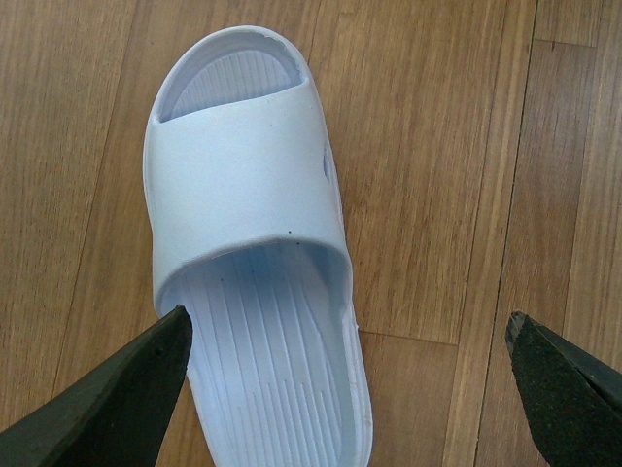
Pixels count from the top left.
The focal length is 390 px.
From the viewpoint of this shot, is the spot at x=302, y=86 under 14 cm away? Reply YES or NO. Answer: NO
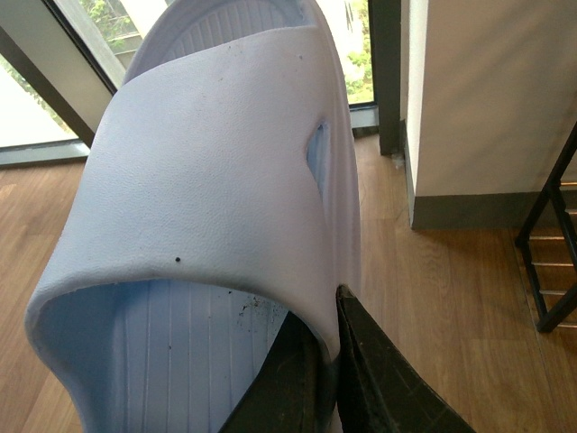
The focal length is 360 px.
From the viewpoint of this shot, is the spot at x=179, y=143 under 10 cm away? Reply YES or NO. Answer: YES
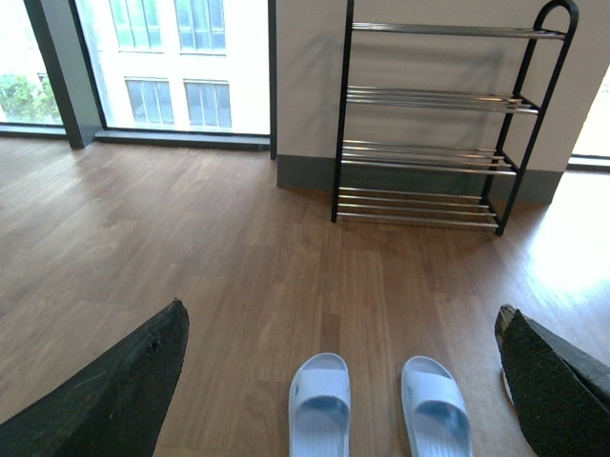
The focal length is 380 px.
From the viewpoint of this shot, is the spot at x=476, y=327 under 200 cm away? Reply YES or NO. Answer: YES
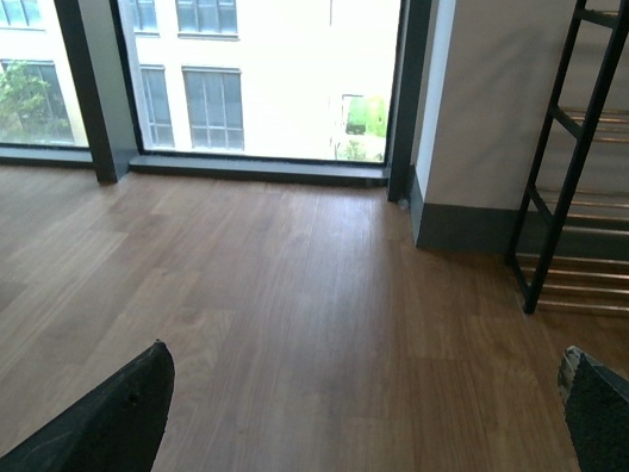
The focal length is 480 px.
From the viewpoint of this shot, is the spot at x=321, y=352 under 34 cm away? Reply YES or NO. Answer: NO
